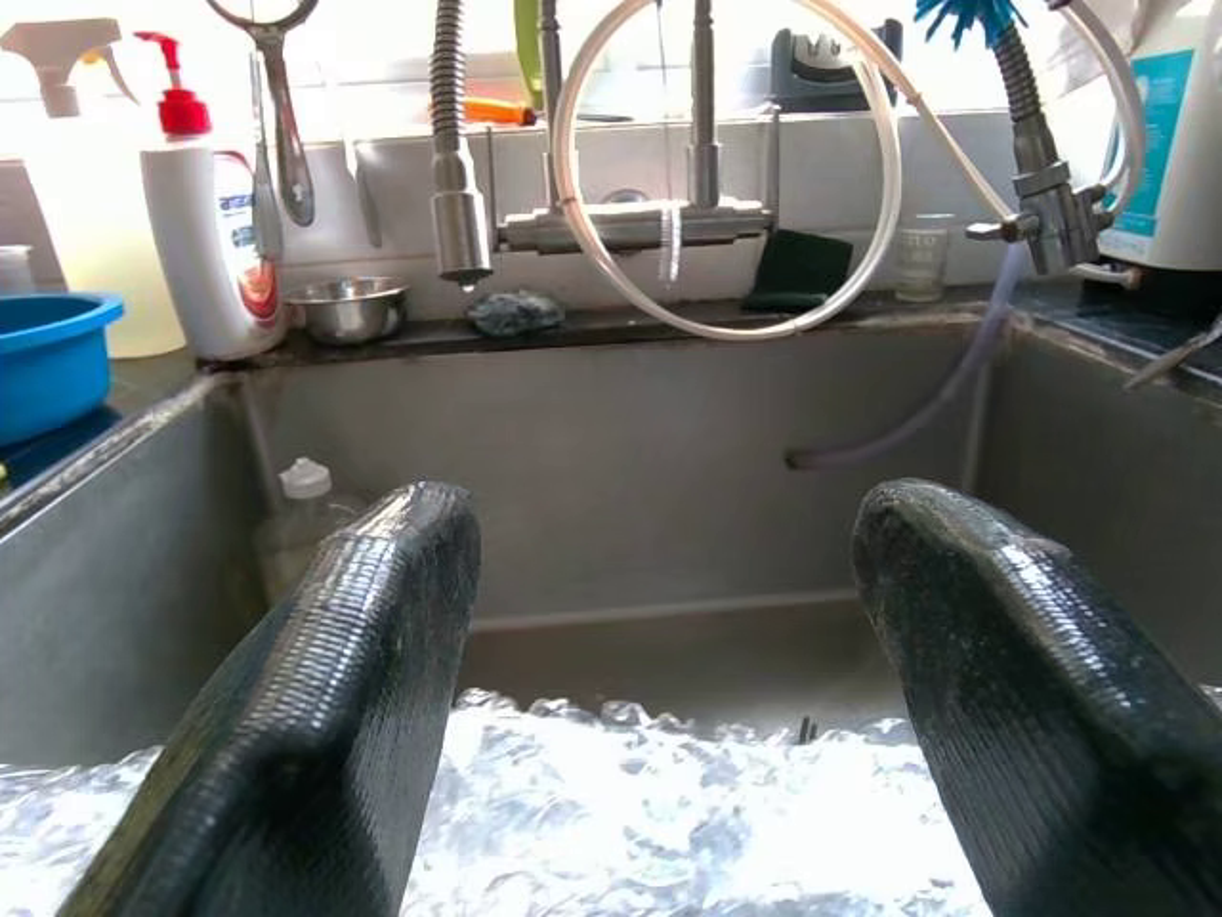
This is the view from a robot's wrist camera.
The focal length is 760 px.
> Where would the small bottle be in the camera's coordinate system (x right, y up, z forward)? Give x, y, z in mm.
[-197, -37, 495]
